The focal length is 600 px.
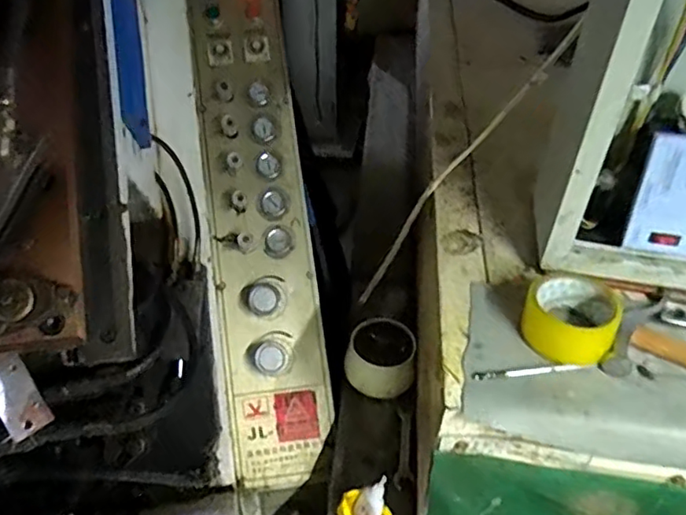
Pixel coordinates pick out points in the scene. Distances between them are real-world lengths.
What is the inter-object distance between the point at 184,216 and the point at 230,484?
45.3 centimetres

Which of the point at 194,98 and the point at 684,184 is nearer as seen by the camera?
the point at 684,184

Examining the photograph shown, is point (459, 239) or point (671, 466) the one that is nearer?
point (671, 466)

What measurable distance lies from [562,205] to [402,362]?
0.43 metres

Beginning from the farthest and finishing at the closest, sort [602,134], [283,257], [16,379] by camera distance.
[283,257]
[602,134]
[16,379]

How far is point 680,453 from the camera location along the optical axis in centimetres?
61.8

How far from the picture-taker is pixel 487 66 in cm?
129.8

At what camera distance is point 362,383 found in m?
1.01

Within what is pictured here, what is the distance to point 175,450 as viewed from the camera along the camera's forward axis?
93.5 cm

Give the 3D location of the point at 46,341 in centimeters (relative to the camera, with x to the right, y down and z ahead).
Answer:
(-28.5, 8.1, 54.3)

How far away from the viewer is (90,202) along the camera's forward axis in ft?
1.96

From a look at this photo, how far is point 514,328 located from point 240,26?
0.77 metres

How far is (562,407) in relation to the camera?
0.63 metres

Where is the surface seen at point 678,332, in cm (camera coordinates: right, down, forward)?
(35.8, 8.1, 69.3)

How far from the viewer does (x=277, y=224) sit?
1.06m

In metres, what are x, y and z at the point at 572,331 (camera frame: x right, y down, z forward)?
(0.237, 0.077, 0.659)

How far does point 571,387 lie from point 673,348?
12.3 centimetres

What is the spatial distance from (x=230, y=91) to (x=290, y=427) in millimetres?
605

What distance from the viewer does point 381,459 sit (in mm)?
962

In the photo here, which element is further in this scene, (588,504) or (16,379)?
(588,504)

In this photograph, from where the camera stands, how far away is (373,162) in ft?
5.23

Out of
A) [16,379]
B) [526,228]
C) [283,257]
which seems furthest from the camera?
[283,257]

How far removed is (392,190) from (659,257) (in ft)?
2.87
